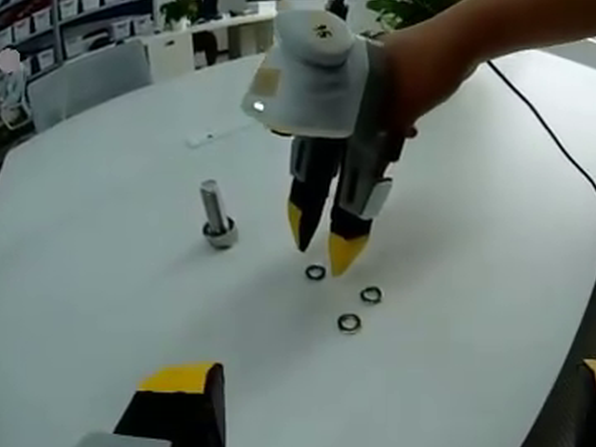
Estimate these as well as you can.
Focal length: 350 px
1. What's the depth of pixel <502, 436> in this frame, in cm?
~16.8 centimeters
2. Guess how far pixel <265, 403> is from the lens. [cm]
~21.9 centimeters
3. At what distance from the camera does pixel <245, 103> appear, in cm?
~20.7 centimeters
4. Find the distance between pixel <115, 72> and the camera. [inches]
~38.1 inches
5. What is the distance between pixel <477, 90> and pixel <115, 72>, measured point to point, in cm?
~109.9 centimeters
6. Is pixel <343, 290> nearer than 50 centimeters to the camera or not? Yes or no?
yes
